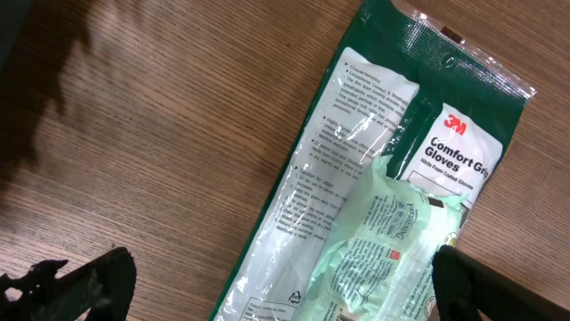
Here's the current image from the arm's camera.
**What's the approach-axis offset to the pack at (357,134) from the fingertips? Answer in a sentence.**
The along-axis distance from the fingertips to the pack at (357,134) works out to 0.099 meters.

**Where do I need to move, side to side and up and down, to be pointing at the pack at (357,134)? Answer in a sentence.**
For the TCP to aim directly at the pack at (357,134), the required in-plane correction is 0.045 meters right and 0.008 meters up.

